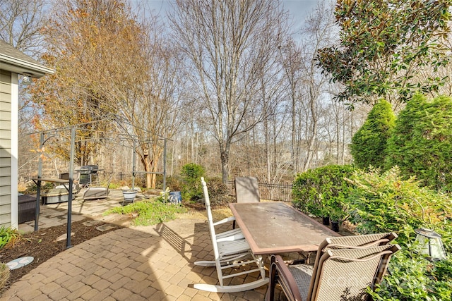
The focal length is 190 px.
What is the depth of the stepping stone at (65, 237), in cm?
354.5
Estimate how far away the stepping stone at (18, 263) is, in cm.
266.8
